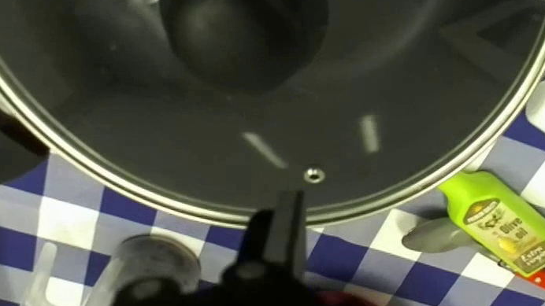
Query: From this vantage point, how far off is the lid at 384,75? Use mm.
Result: 338 mm
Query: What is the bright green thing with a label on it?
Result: A bottle, apparently of olive oil
Query: Of the spot at 500,166 and the spot at 412,12, which has the smaller depth?
Result: the spot at 412,12
Query: Could you estimate how far the spot at 39,300 is from the camera? Use mm.
Result: 476 mm
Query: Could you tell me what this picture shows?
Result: A close view from above of a large glass lid with a dark knob and a metal rim, over a blue and white checkered cloth with a green bottle and a clear container nearby, and a dark gripper reaching in from the bottom.
